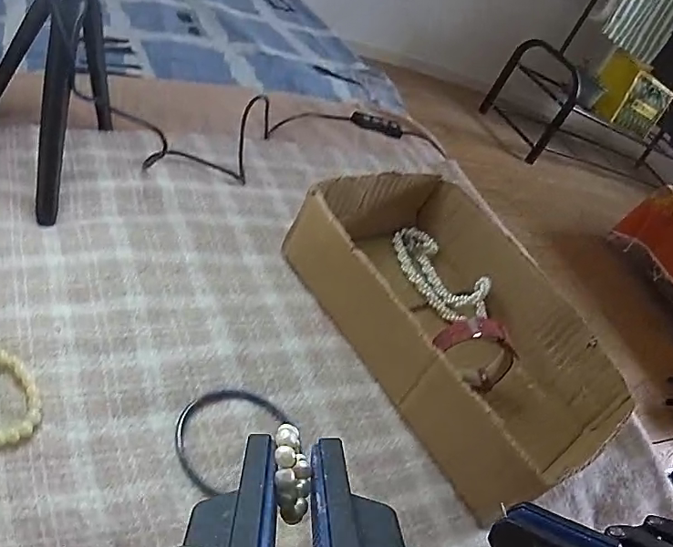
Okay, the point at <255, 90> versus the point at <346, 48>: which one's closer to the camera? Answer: I'd say the point at <255, 90>.
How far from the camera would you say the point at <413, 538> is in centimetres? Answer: That's 29.7 centimetres.
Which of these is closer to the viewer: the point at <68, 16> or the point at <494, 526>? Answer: The point at <494, 526>.
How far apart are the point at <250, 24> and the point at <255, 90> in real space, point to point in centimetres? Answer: Best guess: 30.3 centimetres.
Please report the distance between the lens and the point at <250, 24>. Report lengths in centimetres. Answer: It's about 83.4 centimetres away.
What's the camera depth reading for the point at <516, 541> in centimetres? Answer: The camera is 19.8 centimetres from the point at <516, 541>.
